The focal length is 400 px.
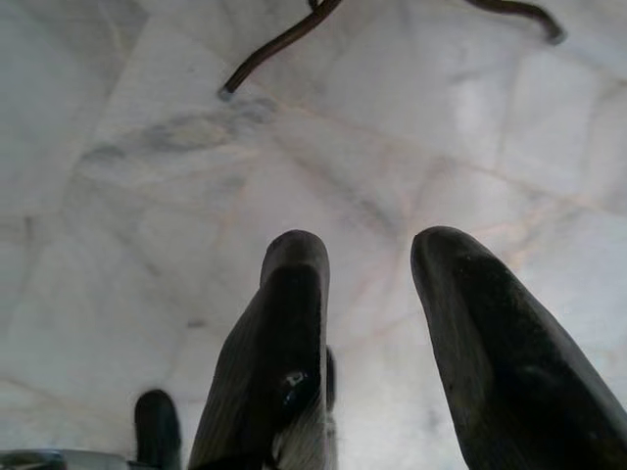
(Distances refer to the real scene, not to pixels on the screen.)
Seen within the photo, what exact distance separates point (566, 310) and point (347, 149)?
46.7 cm

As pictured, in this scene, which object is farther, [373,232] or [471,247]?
[373,232]

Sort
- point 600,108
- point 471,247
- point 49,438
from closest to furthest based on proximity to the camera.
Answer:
point 471,247, point 49,438, point 600,108

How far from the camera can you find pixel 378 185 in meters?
0.708

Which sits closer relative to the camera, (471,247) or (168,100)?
(471,247)

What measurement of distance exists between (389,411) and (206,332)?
0.332m

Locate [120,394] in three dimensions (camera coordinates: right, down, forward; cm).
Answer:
(-33.0, 27.4, 67.0)

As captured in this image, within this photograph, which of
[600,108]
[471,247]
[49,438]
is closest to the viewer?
[471,247]

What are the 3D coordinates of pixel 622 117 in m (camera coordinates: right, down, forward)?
(0.595, -0.223, 0.760)

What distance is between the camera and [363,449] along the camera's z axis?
63.6 centimetres

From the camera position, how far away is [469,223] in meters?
0.691

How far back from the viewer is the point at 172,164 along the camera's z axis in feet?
2.405

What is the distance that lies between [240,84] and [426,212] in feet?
1.321

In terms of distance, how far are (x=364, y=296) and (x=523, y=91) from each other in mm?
508

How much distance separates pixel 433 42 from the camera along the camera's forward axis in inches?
31.29

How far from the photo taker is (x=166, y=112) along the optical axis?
767 millimetres

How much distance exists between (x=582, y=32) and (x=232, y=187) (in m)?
0.772

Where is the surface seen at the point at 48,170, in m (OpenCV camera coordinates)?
(-0.548, -0.129, 0.808)

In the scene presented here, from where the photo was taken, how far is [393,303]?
26.42 inches

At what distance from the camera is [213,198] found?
712mm

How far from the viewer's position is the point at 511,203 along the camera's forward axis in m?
0.697

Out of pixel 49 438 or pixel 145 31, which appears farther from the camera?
pixel 145 31

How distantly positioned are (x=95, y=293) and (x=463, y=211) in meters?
0.668
